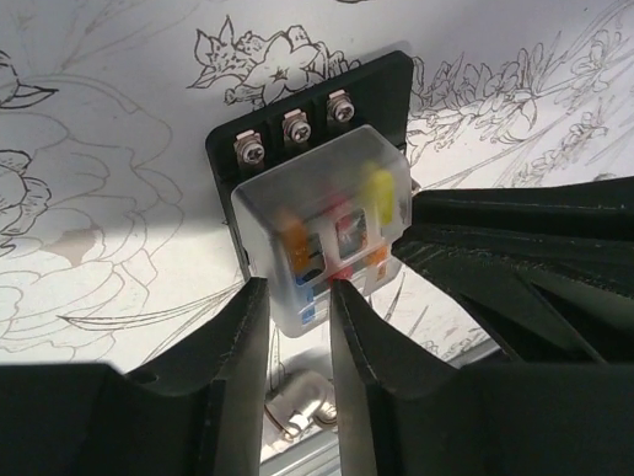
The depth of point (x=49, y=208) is 4.6in.
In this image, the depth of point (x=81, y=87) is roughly 4.0in.
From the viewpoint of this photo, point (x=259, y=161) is 5.3in away.
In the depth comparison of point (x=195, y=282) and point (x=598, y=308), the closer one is point (x=598, y=308).
